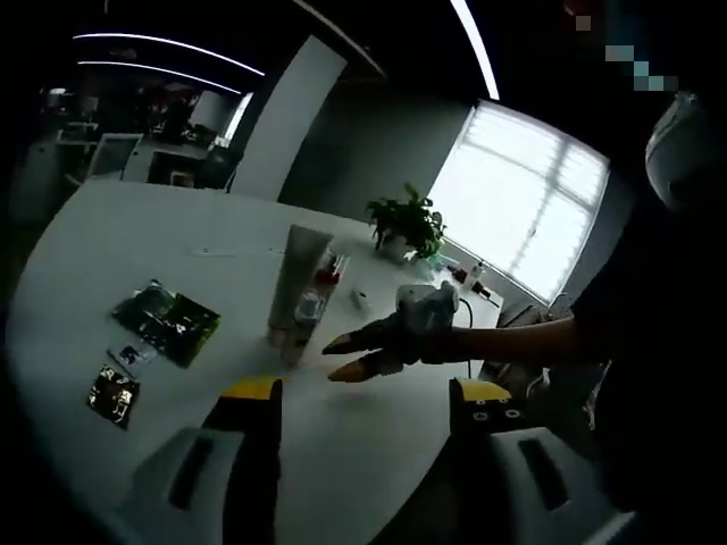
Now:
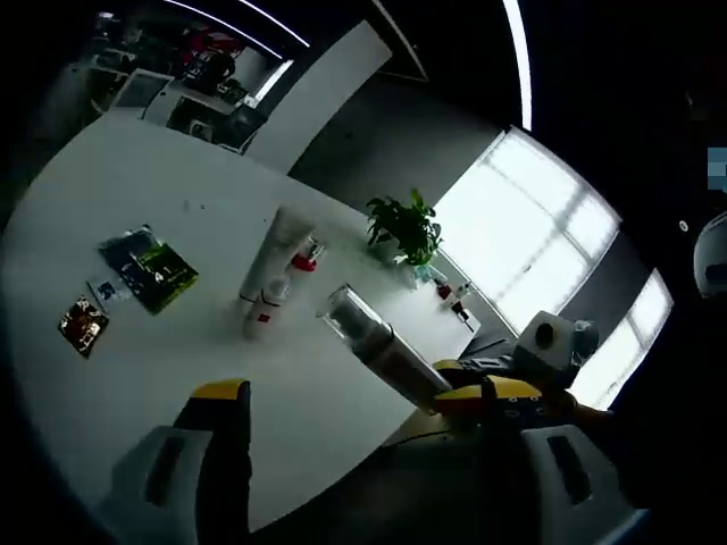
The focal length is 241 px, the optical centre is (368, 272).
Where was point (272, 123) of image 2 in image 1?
[248, 157]
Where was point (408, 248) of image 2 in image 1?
[415, 242]
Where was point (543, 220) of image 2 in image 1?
[535, 182]
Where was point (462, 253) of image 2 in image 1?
[466, 235]
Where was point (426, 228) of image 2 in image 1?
[427, 219]
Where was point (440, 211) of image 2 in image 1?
[434, 200]
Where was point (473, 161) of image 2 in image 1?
[452, 144]
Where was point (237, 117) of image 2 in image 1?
[214, 159]
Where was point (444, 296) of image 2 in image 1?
[462, 280]
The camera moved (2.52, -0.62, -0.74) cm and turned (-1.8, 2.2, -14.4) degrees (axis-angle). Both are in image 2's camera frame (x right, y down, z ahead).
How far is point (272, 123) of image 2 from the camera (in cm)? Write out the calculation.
Same point in image 1: (248, 157)
Lens distortion: too large to triangulate
Depth by eye ≈ 223.3 cm
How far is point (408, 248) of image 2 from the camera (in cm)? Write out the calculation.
Same point in image 1: (415, 242)
Lens distortion: small
Corrected for the turn = (415, 242) rotated by (1.8, -2.2, 14.4) degrees = (413, 246)
Disparity in x = 413 − 408 = 5 px, too small to triangulate
Depth by eye ≈ 108.2 cm
